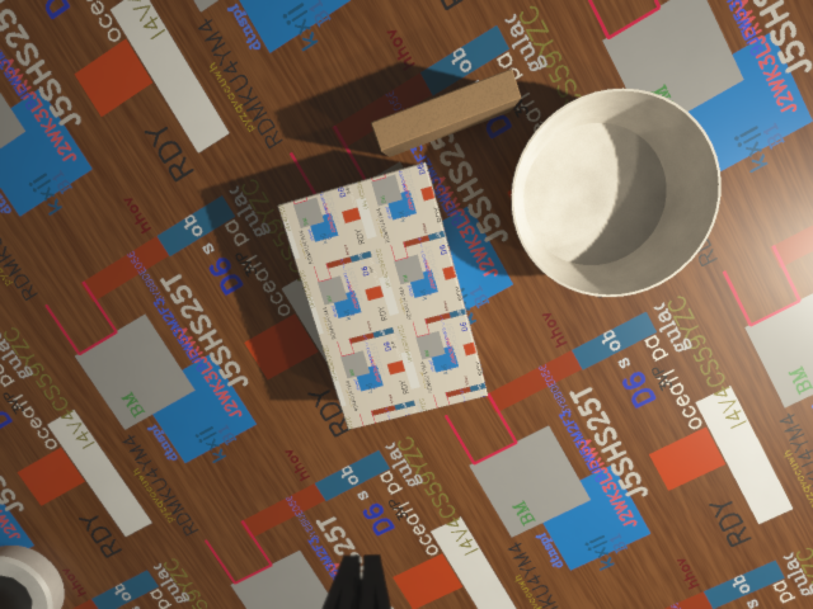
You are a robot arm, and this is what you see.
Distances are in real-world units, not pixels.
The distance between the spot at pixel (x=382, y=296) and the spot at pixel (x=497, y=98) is 15.6 cm.
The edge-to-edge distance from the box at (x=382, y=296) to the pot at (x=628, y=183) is 4.9 cm.
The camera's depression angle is 79°.
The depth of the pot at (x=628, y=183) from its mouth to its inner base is 5.6 cm.
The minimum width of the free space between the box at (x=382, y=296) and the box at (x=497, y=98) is 1.5 cm.
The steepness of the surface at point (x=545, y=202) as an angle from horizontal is 0°.
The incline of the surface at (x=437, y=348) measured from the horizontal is 0°.
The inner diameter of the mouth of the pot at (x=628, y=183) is 13.9 cm.
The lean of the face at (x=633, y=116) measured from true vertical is 17°.
